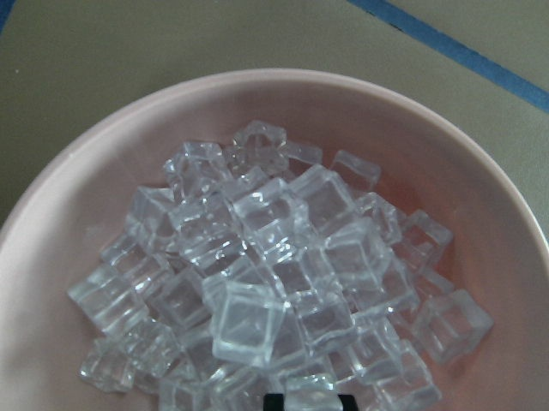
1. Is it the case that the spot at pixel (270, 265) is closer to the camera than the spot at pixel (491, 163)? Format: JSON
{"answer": false}
